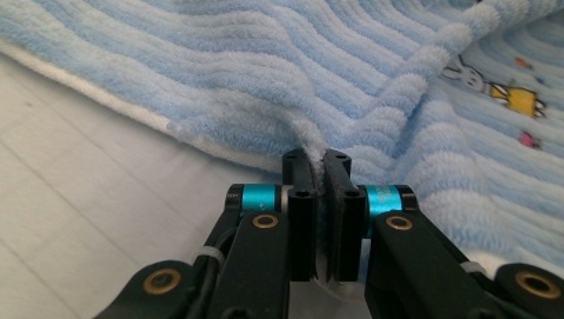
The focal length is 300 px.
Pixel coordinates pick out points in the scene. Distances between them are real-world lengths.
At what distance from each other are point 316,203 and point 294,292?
1.25 inches

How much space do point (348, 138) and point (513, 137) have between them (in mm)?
84

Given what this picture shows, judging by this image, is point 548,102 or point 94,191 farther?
point 548,102

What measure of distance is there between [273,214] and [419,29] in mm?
157

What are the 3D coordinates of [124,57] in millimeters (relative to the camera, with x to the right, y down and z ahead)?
(-61, -40, 116)

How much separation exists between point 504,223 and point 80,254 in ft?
0.458

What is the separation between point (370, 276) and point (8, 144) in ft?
0.434

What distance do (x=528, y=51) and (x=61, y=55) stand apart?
0.244 m

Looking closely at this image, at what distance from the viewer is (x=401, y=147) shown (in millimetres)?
117

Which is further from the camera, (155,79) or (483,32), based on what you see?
(483,32)

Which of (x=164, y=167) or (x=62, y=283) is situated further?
(x=164, y=167)

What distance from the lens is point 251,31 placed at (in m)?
0.129

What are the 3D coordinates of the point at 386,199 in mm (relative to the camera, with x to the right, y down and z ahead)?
(28, 11, 80)

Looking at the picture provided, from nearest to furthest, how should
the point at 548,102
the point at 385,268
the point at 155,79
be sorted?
the point at 385,268 → the point at 155,79 → the point at 548,102

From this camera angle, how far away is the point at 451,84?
0.504 ft

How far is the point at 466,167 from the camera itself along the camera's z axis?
104 millimetres

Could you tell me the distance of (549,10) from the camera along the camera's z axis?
0.580 feet

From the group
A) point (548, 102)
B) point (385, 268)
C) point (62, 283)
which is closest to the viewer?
point (385, 268)

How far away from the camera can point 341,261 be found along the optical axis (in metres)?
0.077

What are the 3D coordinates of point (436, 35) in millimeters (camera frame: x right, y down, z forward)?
(86, -69, 164)

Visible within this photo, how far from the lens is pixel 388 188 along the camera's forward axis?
0.083 metres

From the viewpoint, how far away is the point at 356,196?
0.244ft

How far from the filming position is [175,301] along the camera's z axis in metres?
0.051
